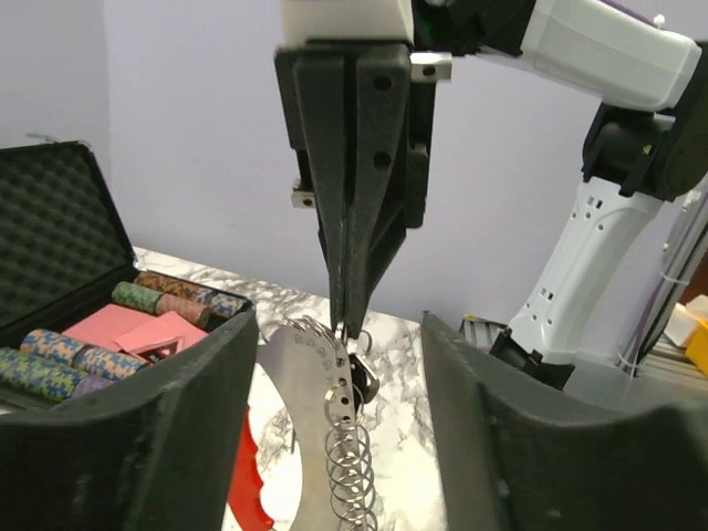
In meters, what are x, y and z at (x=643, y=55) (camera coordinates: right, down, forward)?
(0.220, -0.165, 0.329)

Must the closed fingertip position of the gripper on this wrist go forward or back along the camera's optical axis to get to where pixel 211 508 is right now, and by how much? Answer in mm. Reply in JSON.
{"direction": "back", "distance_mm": 42}

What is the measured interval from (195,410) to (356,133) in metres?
0.145

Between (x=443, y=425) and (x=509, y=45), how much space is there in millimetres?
261

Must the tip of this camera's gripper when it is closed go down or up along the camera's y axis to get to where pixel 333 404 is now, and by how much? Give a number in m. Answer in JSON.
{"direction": "down", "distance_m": 0.042}

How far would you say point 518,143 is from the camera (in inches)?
27.35

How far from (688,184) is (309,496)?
41.4 cm

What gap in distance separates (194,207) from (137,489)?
0.842m

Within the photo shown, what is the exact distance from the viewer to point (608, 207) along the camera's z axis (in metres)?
0.404

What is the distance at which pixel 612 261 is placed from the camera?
1.388 feet

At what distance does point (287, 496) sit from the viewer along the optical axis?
42.6 centimetres

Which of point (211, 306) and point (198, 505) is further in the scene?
point (211, 306)

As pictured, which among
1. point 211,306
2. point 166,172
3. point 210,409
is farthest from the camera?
point 166,172

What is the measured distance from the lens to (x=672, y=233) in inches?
26.88

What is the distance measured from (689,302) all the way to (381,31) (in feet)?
3.212

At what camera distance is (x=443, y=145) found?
71.8 centimetres

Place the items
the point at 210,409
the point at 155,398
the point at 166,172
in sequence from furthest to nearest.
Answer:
the point at 166,172 > the point at 210,409 > the point at 155,398

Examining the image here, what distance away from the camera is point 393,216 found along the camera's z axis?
22.5 centimetres

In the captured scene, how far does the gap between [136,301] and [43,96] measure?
365mm

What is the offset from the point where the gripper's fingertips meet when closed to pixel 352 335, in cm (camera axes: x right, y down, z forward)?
(0.4, 1.1, 5.0)

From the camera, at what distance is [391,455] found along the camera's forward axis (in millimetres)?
499

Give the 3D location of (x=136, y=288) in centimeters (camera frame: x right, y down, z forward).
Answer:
(-32.3, 2.5, 63.0)

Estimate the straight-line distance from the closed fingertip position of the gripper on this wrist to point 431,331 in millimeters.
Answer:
33

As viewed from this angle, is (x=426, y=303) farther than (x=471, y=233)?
Yes

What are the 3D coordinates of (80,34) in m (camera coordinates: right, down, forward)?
(-0.456, -0.388, 0.705)

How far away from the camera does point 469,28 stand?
25.5cm

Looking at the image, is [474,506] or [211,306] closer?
[474,506]
